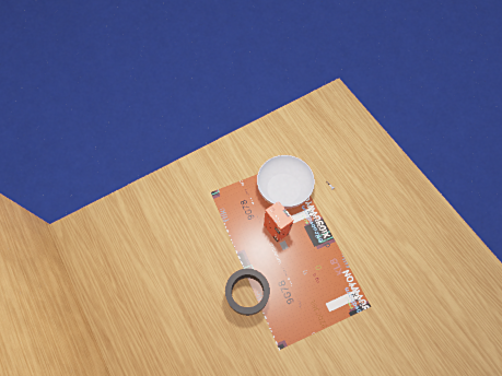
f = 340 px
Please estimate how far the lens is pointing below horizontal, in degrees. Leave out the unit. 64
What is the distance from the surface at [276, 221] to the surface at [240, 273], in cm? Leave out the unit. 15.1
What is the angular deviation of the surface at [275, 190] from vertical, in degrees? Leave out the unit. 89
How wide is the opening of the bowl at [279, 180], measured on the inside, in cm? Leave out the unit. 14.5
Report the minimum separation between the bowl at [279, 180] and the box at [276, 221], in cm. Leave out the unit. 1.1
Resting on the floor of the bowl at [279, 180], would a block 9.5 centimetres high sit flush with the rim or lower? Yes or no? no
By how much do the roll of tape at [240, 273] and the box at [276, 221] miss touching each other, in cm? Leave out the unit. 9.8
